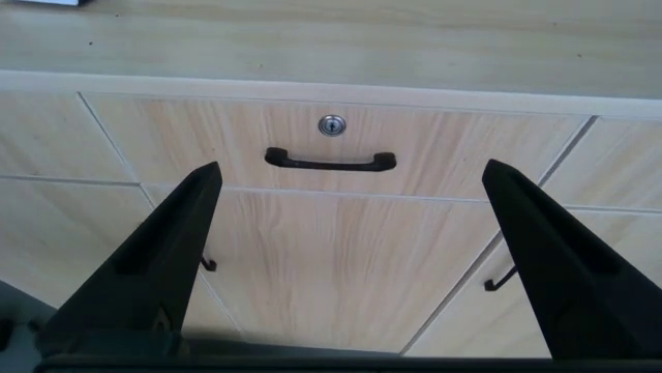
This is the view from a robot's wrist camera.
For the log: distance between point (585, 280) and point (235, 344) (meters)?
Roughly 0.877 meters
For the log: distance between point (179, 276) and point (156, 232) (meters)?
Roughly 0.013 meters
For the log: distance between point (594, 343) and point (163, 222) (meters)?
Roughly 0.106 meters
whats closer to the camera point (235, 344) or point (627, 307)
Point (627, 307)
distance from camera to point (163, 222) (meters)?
Roughly 0.091 meters
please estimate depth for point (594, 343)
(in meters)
Roughly 0.072 meters
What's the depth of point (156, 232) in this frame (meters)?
Roughly 0.088 meters
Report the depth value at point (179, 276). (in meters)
Roughly 0.087 meters
